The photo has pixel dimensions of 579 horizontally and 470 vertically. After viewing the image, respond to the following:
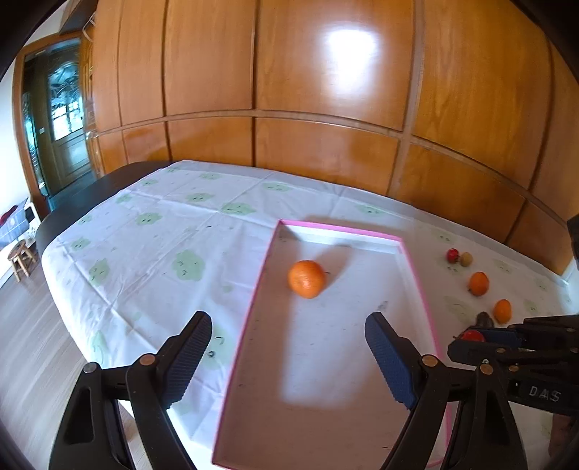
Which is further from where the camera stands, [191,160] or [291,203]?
[191,160]

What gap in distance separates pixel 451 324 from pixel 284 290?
0.746ft

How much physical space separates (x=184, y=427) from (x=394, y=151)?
23.04 inches

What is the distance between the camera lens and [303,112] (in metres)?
0.455

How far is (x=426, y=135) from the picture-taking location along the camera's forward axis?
1.211ft

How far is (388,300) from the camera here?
246mm

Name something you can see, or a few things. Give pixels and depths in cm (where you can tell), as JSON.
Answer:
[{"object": "small stool", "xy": [22, 255]}, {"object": "doorway", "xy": [62, 119]}, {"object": "shallow pink-rimmed tray", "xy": [256, 301], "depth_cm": 22.0}, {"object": "wooden panelled wall", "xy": [326, 90], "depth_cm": 40.2}, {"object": "red round fruit", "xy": [472, 335]}]

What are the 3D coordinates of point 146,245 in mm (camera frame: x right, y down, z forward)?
(-228, -10, 308)

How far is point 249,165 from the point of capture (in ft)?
1.973

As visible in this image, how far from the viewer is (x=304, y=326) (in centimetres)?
21.6

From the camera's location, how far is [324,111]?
0.435 metres

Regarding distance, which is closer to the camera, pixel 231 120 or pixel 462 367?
pixel 462 367

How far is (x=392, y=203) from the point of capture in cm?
45.6

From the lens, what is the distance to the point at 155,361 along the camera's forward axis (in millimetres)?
66

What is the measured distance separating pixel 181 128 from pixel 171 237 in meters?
0.511

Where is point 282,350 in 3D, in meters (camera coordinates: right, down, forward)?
(-0.005, 0.093, 0.194)

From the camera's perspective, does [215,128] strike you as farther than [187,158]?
No

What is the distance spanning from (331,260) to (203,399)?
22.6 cm
